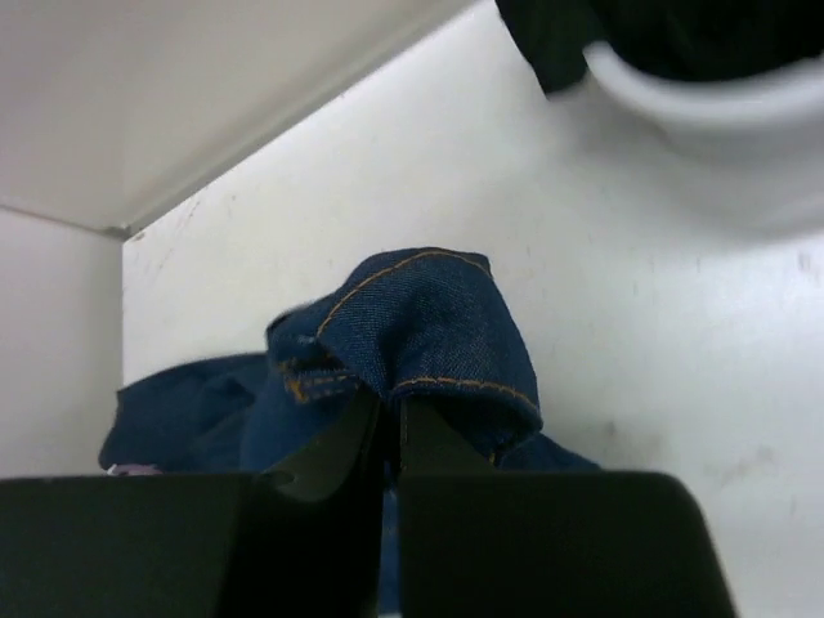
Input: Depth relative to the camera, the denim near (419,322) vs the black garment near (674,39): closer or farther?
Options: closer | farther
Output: closer
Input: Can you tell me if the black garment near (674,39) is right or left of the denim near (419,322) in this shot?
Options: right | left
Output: right
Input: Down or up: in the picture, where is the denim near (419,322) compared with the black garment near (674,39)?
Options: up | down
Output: down
